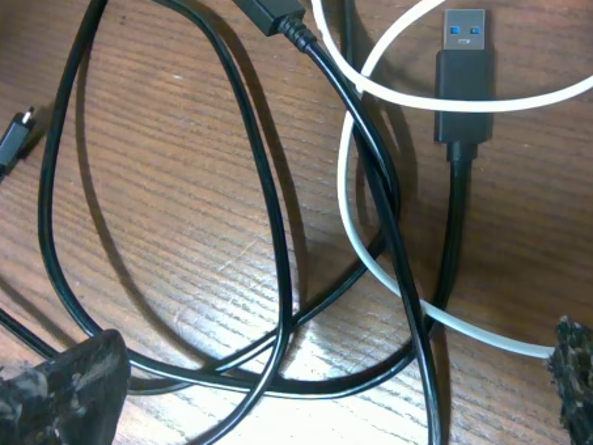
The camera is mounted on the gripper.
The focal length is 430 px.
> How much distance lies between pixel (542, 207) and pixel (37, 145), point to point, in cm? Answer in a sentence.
Pixel (542, 207) and pixel (37, 145) sit about 20 cm from each other.
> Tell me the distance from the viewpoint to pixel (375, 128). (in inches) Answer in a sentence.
The camera is separated from pixel (375, 128) by 5 in.
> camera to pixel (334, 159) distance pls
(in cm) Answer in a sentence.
In this image, the depth of pixel (334, 159) is roughly 14 cm.
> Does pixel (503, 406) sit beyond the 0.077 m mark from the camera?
yes
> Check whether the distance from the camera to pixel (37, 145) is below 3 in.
no
